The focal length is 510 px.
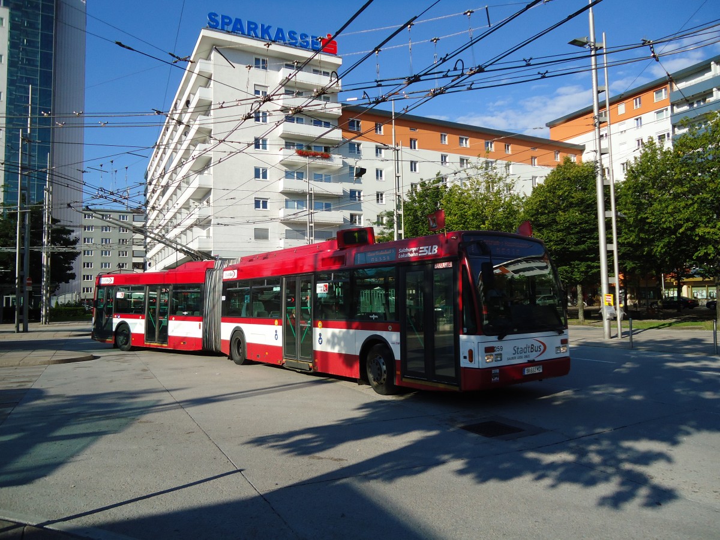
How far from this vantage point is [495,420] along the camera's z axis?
7680 mm

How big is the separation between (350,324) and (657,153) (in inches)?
1052

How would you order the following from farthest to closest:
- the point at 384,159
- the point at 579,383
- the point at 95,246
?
1. the point at 384,159
2. the point at 95,246
3. the point at 579,383

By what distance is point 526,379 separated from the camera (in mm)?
8461

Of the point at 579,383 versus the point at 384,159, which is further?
the point at 384,159

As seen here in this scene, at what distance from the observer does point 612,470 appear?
212 inches

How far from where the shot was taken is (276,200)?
46750mm

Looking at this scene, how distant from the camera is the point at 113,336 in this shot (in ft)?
69.3

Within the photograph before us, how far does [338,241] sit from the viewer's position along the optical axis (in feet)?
38.0

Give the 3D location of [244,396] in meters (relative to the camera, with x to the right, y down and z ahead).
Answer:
(-2.25, 2.46, 10.02)

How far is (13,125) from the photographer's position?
17.0m

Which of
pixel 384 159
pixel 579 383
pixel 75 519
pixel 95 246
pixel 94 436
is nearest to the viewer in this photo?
pixel 75 519

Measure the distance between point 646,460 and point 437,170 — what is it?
5031 centimetres

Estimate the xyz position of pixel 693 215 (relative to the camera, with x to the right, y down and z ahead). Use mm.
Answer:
(16528, -2722, 25484)

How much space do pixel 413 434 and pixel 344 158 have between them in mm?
45282

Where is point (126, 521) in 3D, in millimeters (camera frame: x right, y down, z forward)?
(-1958, 2103, 4305)

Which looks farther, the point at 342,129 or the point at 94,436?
the point at 342,129

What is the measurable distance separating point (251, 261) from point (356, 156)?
37671mm

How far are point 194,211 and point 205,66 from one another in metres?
13.0

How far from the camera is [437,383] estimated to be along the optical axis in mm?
8453

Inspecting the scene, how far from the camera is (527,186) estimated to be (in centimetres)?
6178

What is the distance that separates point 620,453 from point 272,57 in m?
47.2

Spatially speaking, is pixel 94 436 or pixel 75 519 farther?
pixel 94 436
